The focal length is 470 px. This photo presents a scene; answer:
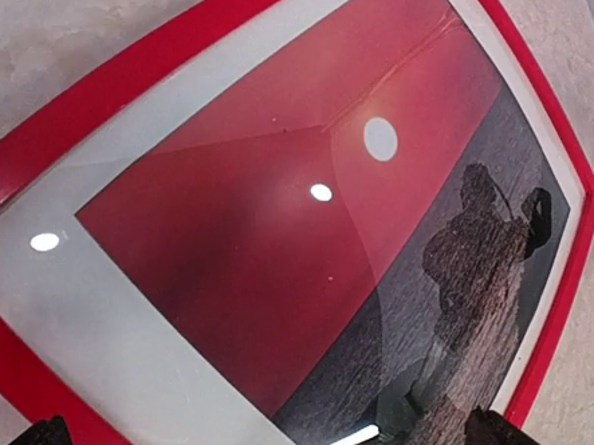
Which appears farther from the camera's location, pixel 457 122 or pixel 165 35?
pixel 457 122

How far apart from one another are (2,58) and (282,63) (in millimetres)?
135

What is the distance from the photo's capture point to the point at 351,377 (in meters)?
0.23

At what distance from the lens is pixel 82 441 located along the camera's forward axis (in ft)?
0.49

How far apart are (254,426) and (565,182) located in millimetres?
345

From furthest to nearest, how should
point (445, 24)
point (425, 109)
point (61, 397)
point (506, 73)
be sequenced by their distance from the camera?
point (506, 73) > point (445, 24) > point (425, 109) > point (61, 397)

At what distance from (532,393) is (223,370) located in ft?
0.79

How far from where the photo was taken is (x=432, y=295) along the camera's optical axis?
0.27 m

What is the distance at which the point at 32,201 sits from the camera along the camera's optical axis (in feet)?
0.52

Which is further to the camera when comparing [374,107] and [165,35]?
[374,107]

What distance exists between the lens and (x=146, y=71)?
18.6 cm

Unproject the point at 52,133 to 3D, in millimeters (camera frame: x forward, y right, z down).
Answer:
(162, -93, -34)

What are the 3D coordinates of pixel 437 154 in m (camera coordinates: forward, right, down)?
(0.284, 0.088, -0.042)

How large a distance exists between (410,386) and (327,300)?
0.08 metres

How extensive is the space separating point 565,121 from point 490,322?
22.1 cm

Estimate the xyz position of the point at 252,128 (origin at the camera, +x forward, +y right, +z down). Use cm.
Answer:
(21.6, -2.0, -4.4)

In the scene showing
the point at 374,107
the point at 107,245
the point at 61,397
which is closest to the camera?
the point at 61,397

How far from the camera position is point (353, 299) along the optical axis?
0.767 feet

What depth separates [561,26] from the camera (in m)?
0.48

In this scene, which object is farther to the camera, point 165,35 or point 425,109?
point 425,109

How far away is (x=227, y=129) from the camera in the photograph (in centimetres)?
21.0

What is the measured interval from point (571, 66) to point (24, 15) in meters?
0.55

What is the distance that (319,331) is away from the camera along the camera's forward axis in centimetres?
22.1
